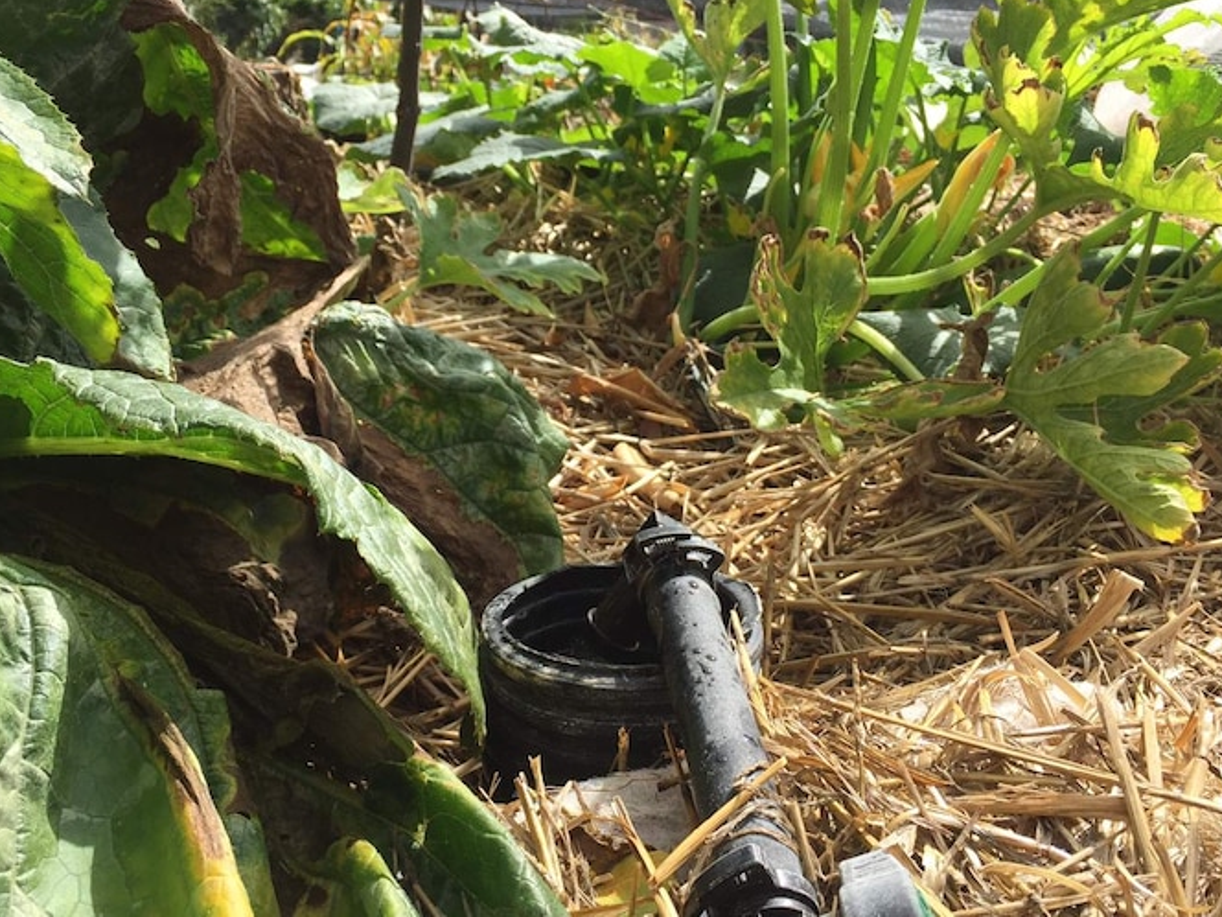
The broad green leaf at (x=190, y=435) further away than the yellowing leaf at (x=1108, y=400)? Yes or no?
No
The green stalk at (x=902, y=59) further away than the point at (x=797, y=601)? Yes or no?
Yes
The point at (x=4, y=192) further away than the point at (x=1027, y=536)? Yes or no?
No
